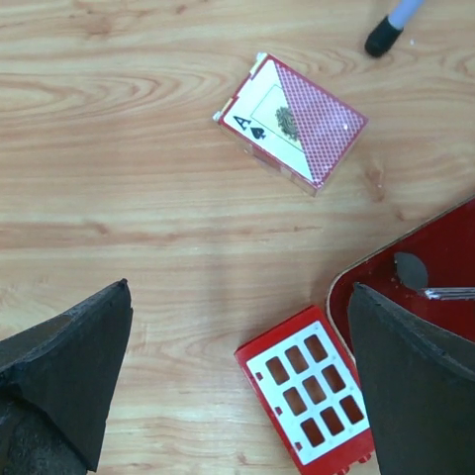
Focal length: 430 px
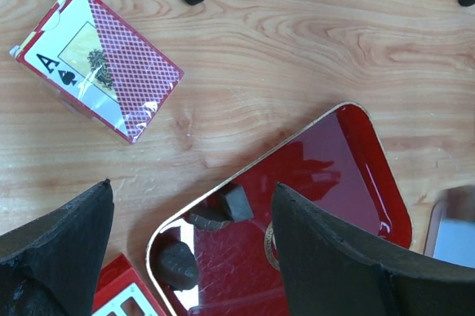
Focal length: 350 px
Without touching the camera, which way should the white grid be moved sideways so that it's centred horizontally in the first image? left
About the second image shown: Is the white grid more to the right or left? left
